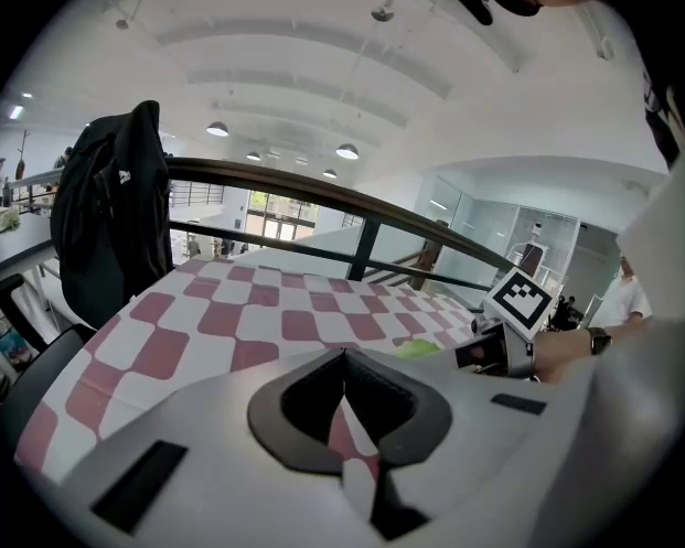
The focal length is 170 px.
How much further from the lens than the surface at 392,336 is the surface at 373,138?
[1] 700.3 centimetres
[2] 323.5 centimetres
[3] 1516.3 centimetres
Answer:
2
What depth would a depth sensor at the camera report for the surface at 256,272?
[1] 40.7 centimetres
[2] 86.2 centimetres
[3] 387.5 centimetres
[4] 182.8 centimetres
Answer:
1
What's the z-distance of the surface at 207,361 from the camera?
[1] 34.3 centimetres
[2] 7.7 centimetres
[3] 16.3 centimetres
Answer:
3
Which of the surface at 322,125 and the surface at 426,255 is at the front, depth-wise?
[1] the surface at 322,125
[2] the surface at 426,255
Answer:
2
From the camera, how far is the surface at 391,311?
[1] 84.6 centimetres
[2] 42.3 centimetres
Answer:
2
